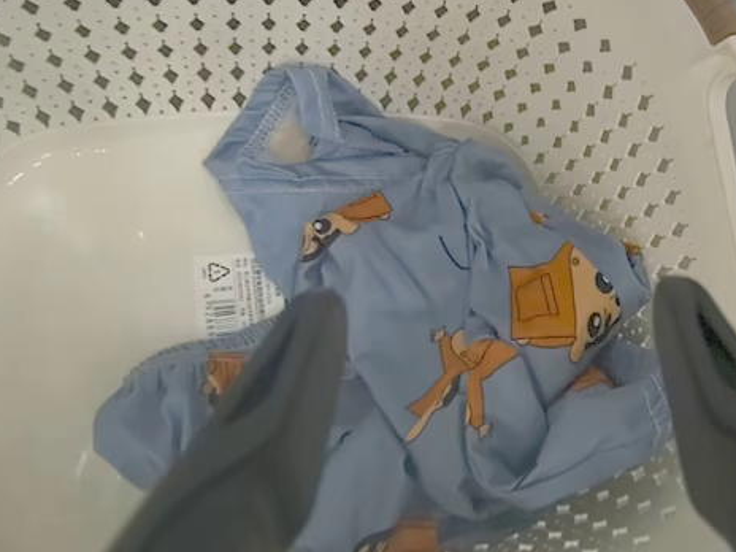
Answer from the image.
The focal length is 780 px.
Work out how far pixel (283,103) is from the camera's viewpoint. Give it in centimeters. Leave out the unit.

33.3

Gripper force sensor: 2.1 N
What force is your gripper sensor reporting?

My gripper force sensor reads 2.1 N.

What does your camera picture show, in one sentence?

It shows a blue cartoon-print garment lying in a pale perforated basket, with two dark gripper fingers in the foreground.

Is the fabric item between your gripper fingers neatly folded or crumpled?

It is crumpled.

Let me know whether the clothes at (462,329) is farther from the camera than 21 centimeters. True or false?

true

Estimate the camera's range to pixel (690,199). Give it in centimeters. Leave out the unit.

25.6

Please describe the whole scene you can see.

A blue garment printed with cartoon characters in orange outfits lies in a pale plastic basket with diamond-shaped holes in its sides. A white label with printed text and a barcode sticks out from the garment. Two dark gripper fingers reach into view from the lower left and the right.

